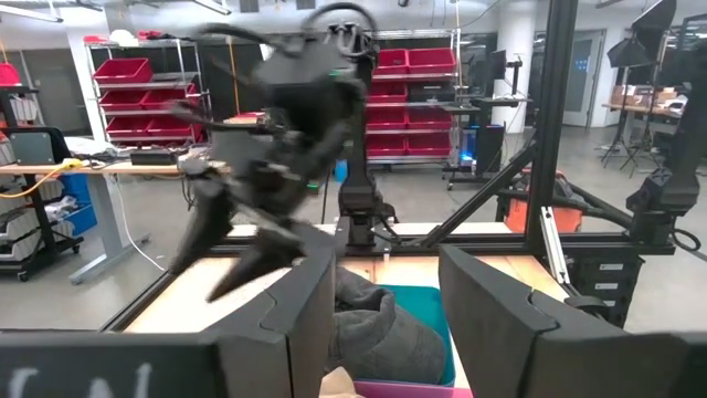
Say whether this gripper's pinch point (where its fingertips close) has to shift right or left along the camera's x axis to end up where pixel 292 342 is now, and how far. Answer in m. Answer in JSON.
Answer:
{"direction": "left", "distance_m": 0.021}

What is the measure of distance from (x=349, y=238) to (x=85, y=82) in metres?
5.89

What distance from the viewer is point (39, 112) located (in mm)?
2846

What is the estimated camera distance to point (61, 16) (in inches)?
189.33

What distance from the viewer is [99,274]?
2.77 metres

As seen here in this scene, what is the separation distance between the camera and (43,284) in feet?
8.72

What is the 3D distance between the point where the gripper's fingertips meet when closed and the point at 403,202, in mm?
3754

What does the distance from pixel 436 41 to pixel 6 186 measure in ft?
15.70

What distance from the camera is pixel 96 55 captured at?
494.1 cm

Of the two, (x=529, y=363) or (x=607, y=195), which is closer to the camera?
(x=529, y=363)

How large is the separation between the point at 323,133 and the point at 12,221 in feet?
11.40

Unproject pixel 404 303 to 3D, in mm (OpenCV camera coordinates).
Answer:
(72, 149, 531)

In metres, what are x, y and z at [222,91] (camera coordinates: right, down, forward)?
(-1.987, -1.660, 5.289)

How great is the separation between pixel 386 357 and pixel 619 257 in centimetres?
64.2

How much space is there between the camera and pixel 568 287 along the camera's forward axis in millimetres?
647

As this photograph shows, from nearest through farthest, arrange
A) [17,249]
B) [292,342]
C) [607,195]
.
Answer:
[292,342] < [17,249] < [607,195]

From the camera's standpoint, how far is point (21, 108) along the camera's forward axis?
2.57 metres

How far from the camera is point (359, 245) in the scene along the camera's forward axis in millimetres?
793

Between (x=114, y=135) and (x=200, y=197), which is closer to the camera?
(x=200, y=197)

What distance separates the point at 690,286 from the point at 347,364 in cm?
300.2

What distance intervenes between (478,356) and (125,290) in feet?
10.02

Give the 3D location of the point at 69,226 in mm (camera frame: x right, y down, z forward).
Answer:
(-2543, 203, 3132)

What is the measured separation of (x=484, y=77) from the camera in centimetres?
460.8

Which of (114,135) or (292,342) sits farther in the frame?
(114,135)

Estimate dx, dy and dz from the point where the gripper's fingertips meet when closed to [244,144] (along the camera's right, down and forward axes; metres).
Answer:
(-0.098, -0.065, 0.171)

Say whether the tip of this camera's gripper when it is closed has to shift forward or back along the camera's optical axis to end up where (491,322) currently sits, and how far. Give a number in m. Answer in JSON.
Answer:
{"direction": "back", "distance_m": 0.036}

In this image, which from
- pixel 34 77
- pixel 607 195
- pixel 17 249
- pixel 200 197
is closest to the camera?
pixel 200 197
